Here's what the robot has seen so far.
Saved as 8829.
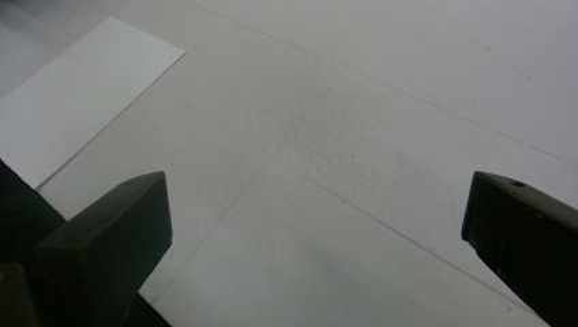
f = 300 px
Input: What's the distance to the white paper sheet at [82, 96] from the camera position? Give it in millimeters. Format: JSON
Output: {"result_mm": 236}
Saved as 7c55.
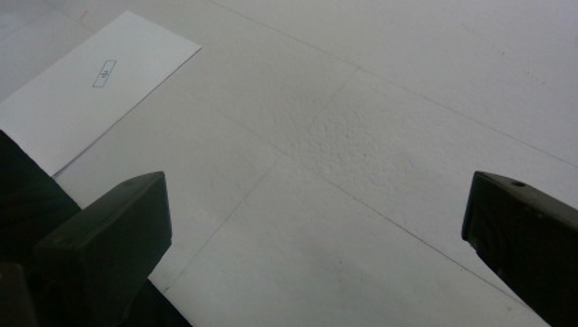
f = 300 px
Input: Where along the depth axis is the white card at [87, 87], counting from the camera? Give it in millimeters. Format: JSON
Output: {"result_mm": 241}
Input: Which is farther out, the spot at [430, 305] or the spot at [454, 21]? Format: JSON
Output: {"result": "spot at [454, 21]"}
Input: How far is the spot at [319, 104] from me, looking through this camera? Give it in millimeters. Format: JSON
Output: {"result_mm": 213}
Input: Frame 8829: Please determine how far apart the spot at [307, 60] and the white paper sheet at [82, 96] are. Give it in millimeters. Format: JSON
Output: {"result_mm": 182}
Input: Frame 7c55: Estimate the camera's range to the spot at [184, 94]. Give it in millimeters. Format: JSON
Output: {"result_mm": 228}
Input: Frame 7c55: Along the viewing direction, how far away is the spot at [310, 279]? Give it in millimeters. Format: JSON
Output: {"result_mm": 158}
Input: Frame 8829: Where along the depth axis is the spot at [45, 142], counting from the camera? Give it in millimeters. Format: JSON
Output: {"result_mm": 217}
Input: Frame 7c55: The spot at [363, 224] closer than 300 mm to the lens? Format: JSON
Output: {"result": true}
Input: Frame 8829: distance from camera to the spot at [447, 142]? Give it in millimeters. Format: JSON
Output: {"result_mm": 187}
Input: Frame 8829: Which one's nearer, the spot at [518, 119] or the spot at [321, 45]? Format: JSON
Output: {"result": "spot at [518, 119]"}
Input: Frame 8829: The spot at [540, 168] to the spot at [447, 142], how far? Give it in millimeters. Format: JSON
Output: {"result_mm": 52}
